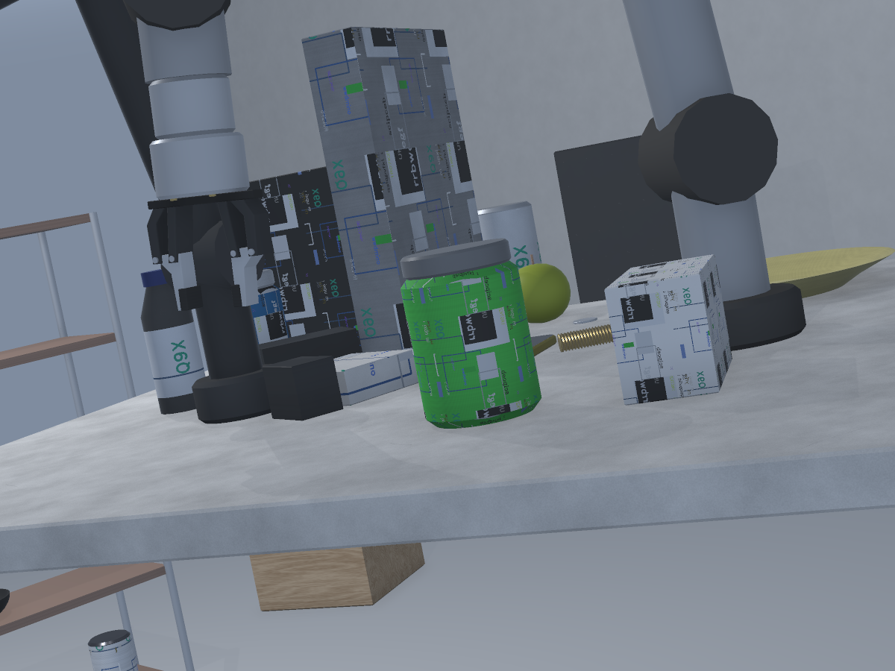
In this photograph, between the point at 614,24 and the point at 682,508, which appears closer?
the point at 682,508

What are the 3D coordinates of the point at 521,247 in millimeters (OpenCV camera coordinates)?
(77, -91, 1511)

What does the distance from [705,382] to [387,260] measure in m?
0.455

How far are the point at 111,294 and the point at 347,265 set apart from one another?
1.276 meters

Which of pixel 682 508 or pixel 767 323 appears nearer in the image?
pixel 682 508

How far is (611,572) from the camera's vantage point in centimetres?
351.7

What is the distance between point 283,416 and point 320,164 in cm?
463.2

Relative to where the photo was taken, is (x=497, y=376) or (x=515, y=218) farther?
(x=515, y=218)

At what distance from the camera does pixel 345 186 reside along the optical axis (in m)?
1.306

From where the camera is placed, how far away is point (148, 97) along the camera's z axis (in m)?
1.142

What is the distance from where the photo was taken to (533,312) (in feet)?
4.760

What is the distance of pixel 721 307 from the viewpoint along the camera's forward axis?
1008 mm

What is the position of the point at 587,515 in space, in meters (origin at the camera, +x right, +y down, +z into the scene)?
(0.073, 0.094, 0.757)

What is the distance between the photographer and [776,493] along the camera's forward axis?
71.6 centimetres

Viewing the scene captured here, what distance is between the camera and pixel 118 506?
0.910 meters

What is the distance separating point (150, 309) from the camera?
130.3 cm

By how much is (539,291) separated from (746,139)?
417 mm
